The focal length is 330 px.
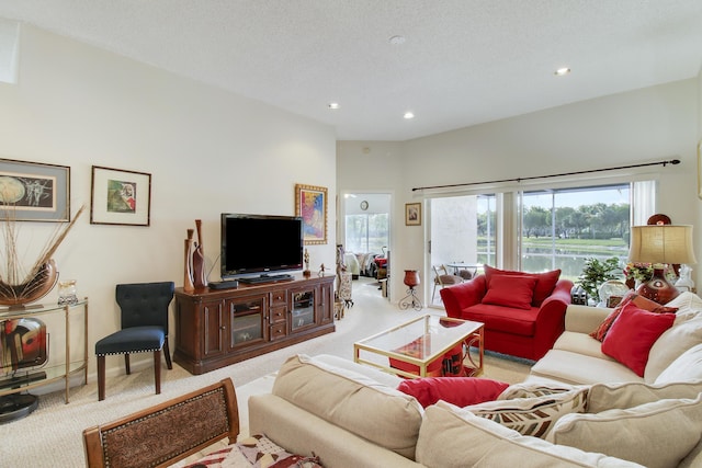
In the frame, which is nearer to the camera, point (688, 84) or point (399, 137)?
point (688, 84)

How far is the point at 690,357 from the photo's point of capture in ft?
4.61

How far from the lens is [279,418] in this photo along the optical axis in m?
1.18

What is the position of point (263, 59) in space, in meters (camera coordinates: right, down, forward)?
(-0.83, -1.66, 3.15)

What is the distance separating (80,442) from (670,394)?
3025 mm

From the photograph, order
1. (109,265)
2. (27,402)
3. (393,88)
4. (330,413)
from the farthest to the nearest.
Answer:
(393,88) → (109,265) → (27,402) → (330,413)

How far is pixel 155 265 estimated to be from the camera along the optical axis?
10.9 feet

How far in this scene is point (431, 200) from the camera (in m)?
5.71

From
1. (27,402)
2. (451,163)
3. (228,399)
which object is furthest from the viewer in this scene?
(451,163)

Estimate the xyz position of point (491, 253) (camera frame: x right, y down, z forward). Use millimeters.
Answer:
(2157, 302, 5055)

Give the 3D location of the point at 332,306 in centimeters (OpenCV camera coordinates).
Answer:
(-24, 97, 441)

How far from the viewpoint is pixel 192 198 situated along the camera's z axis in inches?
142

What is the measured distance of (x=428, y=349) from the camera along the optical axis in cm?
257

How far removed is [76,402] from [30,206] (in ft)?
5.22

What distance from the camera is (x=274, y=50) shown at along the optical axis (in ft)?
9.83

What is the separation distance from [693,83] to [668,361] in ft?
11.6

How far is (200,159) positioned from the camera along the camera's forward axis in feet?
12.0

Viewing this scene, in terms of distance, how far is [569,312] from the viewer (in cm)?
295

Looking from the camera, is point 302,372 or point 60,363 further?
point 60,363

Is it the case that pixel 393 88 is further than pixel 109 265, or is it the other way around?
pixel 393 88

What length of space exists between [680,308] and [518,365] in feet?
4.86

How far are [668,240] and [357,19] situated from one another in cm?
301

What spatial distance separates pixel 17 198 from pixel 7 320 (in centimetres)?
94
